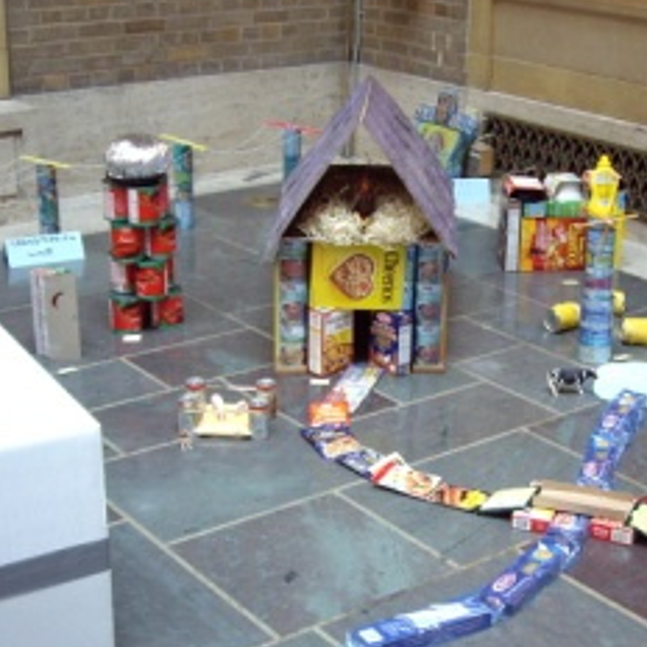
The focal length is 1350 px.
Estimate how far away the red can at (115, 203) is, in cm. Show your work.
Edge pixels: (113, 180), (114, 220)
Real span ≈ 17.6 cm
Span in pixels = √((114 - 113)² + (220 - 180)²) = 40 px
Distance = focal length × real span / span in pixels = 1350 × 17.6 / 40 = 594.0 cm
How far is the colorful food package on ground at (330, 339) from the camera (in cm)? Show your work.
Edge pixels: (330, 309), (330, 376)
Real span ≈ 28.3 cm
Span in pixels = 376 - 309 = 67 px
Distance = focal length × real span / span in pixels = 1350 × 28.3 / 67 = 570.2 cm
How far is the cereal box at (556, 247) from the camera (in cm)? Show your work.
Edge pixels: (518, 244), (585, 244)
Real span ≈ 35.3 cm
Span in pixels = 585 - 518 = 67 px
Distance = focal length × real span / span in pixels = 1350 × 35.3 / 67 = 711.3 cm
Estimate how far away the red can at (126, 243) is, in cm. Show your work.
Edge pixels: (126, 223), (126, 259)
Real span ≈ 15.8 cm
Span in pixels = 259 - 223 = 36 px
Distance = focal length × real span / span in pixels = 1350 × 15.8 / 36 = 592.5 cm
